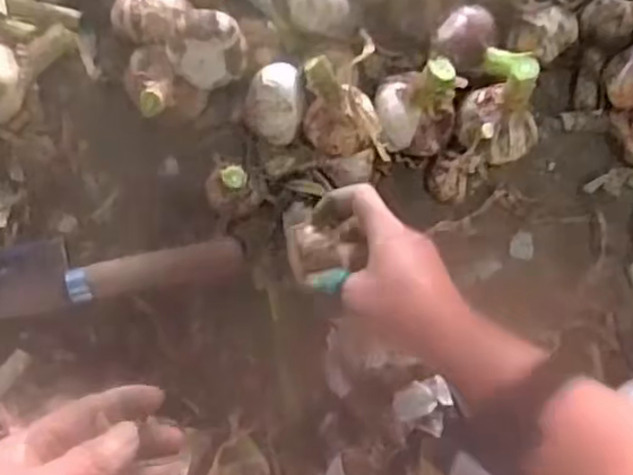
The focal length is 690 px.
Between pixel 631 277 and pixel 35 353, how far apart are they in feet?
1.50

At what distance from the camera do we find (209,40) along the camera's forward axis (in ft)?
1.53

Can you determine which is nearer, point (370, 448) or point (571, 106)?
point (370, 448)

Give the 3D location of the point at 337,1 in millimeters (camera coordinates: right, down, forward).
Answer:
(15, -164, 511)

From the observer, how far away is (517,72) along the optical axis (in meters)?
0.46

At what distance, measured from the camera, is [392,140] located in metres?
0.52

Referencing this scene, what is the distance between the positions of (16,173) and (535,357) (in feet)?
1.24

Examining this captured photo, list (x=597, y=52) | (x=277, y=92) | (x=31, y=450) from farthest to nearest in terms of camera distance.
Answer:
1. (x=597, y=52)
2. (x=277, y=92)
3. (x=31, y=450)

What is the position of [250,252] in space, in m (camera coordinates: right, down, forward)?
(-0.049, 0.012, 0.520)

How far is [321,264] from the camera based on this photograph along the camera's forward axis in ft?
1.51

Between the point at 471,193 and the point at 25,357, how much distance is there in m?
0.35

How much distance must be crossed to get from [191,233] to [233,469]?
0.585ft

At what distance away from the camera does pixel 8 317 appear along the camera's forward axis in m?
0.49

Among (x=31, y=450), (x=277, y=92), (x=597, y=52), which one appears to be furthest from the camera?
(x=597, y=52)

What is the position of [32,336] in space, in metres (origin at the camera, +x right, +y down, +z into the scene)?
(-0.203, 0.072, 0.496)

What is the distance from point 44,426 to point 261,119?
261 millimetres

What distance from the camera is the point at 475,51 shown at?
508 millimetres

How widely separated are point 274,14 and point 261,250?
0.575 ft

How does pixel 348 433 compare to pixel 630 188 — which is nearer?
pixel 348 433

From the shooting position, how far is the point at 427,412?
47.9 centimetres

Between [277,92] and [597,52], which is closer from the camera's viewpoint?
[277,92]

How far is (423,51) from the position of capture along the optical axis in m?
0.54

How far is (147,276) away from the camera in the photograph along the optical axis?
494mm
